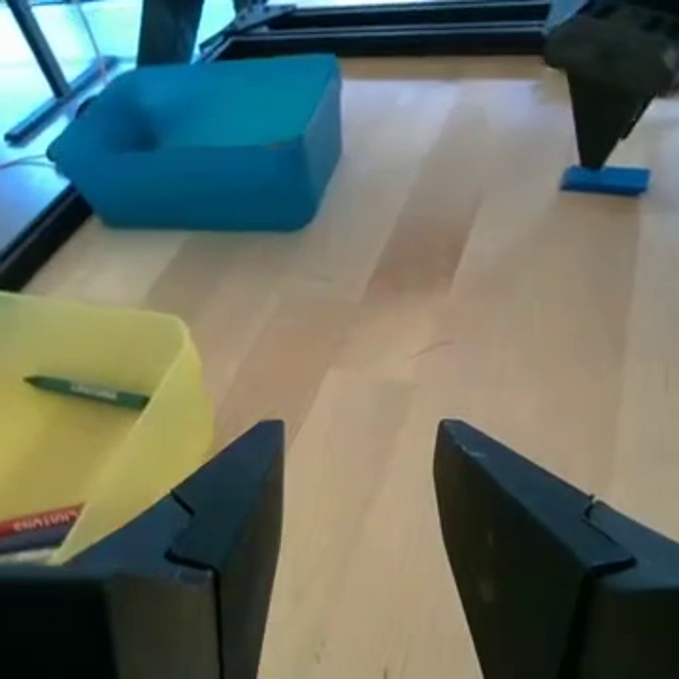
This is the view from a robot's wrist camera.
From the hand's current position, the dark green crayon located at <59, 385> is to the left.
From the hand's current position, the blue eraser located at <612, 180> is to the right.
The approach depth from the fingertips to the blue eraser located at <612, 180> is about 0.30 m.
